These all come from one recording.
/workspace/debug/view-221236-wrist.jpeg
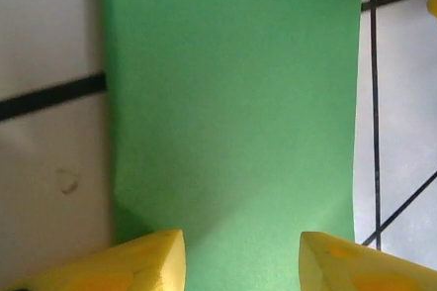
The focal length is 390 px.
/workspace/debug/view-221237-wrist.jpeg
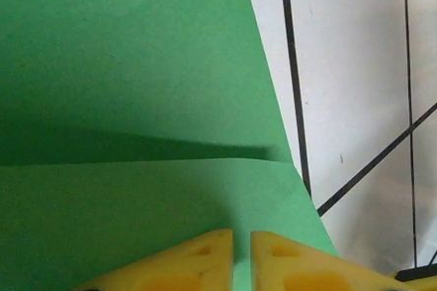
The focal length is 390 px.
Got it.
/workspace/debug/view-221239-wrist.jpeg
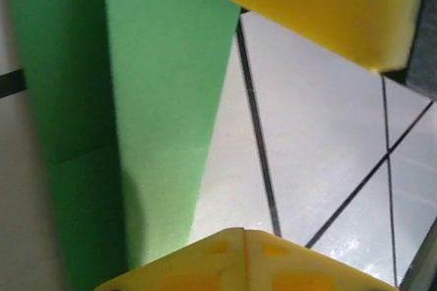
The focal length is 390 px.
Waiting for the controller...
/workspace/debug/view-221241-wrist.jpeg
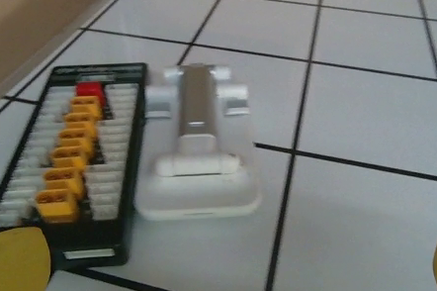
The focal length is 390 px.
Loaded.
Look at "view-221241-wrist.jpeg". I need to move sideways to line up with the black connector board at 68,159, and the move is 8.9 centimetres left.
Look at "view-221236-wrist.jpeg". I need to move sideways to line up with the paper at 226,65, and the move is 0.4 centimetres left.
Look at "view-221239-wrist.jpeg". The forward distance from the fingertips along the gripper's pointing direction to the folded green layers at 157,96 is 1.6 centimetres.
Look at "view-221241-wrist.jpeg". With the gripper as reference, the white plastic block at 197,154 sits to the left.
